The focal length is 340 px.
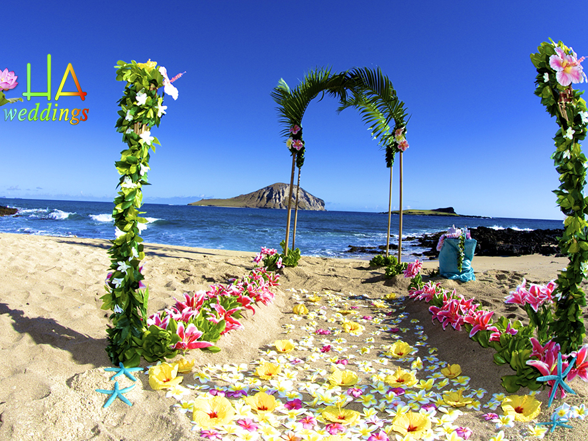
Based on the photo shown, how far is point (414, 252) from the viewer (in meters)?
16.5

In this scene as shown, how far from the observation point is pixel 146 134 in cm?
281

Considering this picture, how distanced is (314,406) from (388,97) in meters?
6.66

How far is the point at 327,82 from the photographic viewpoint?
760 centimetres

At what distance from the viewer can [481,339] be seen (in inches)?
129

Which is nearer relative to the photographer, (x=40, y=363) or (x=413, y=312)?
(x=40, y=363)

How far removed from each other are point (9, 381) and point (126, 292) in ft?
3.05

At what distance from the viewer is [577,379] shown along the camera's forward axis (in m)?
2.81

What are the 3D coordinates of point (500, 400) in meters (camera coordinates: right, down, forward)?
(1.59, 1.38, 2.61)

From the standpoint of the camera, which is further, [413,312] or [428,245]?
[428,245]

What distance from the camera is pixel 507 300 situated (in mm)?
2979

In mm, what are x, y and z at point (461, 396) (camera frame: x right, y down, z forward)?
(1312, 1380, 2665)

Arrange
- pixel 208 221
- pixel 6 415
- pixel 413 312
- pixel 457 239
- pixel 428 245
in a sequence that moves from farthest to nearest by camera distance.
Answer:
pixel 208 221 → pixel 428 245 → pixel 457 239 → pixel 413 312 → pixel 6 415

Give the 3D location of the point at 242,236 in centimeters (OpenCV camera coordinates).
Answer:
(-389, 117, 2566)

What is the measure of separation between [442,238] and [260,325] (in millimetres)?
4395

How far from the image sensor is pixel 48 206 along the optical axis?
69.8m

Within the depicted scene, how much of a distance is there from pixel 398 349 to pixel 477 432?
1.42 meters

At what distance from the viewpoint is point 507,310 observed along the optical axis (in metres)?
4.81

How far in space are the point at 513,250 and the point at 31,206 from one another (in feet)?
249

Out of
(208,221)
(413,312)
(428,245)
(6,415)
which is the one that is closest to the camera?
(6,415)

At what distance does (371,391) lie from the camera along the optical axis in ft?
9.29

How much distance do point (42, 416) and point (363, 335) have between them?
10.6ft
